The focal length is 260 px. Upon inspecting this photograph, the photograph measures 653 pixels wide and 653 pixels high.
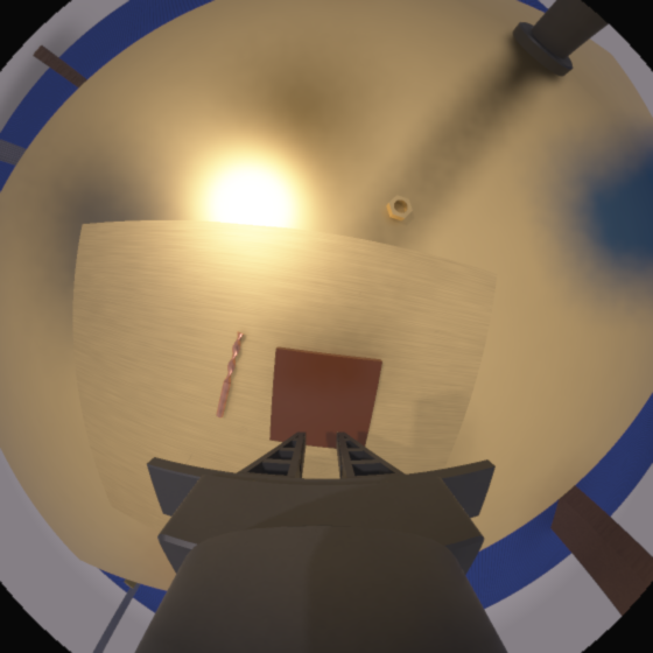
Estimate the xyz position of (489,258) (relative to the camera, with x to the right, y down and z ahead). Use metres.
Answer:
(0.108, -0.045, 0.143)

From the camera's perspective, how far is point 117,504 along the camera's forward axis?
17.3 centimetres

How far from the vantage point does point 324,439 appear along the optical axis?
0.493 feet

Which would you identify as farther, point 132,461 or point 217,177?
point 132,461

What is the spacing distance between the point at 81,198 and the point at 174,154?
0.111m

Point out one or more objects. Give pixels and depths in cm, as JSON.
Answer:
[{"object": "tile", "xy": [322, 395], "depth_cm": 14.6}, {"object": "nut", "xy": [402, 203], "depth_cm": 13.6}]

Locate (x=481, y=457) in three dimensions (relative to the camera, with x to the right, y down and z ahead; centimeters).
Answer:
(12.5, 10.6, 16.3)

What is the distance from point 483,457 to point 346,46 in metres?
0.356

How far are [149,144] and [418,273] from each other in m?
0.221

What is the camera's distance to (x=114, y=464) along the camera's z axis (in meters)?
0.164

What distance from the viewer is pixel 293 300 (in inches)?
5.68

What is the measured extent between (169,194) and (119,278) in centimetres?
7.0

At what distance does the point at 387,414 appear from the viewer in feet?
0.504

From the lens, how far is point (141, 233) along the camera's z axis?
5.43 inches

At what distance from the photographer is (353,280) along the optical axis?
0.143 metres

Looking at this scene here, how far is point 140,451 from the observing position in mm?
160
